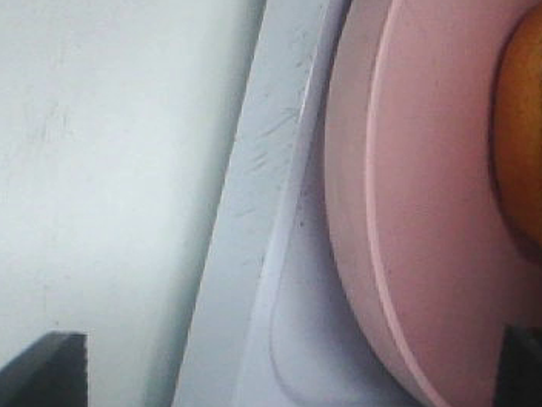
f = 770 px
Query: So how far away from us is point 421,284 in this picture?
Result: It's 26.1 centimetres away.
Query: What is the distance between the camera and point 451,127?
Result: Maybe 26.4 centimetres.
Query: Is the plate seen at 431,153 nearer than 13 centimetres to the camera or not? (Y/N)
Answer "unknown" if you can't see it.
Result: N.
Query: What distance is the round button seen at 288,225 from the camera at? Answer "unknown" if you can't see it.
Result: unknown
